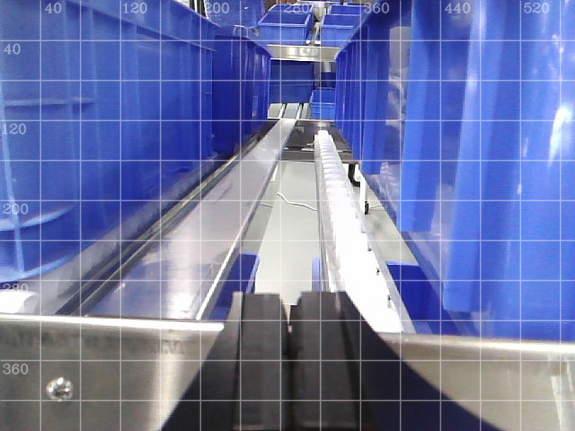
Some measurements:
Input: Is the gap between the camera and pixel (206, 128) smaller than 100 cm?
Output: yes
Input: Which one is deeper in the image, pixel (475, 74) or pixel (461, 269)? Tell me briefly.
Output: For pixel (461, 269) versus pixel (475, 74), the deeper object is pixel (461, 269).
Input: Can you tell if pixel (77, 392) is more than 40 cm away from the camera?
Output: no
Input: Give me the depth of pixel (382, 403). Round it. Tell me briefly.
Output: The picture puts pixel (382, 403) at a depth of 7 cm.
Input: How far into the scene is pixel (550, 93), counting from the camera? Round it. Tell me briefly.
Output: From the lens, pixel (550, 93) is about 14 cm away.
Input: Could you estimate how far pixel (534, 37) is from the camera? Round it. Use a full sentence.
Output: From the viewpoint of this photo, pixel (534, 37) is 14 cm away.
